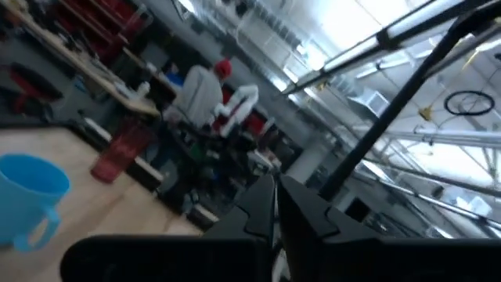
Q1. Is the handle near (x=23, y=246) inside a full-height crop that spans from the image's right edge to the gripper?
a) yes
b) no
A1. b

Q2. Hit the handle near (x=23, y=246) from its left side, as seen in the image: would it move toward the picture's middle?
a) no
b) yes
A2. b

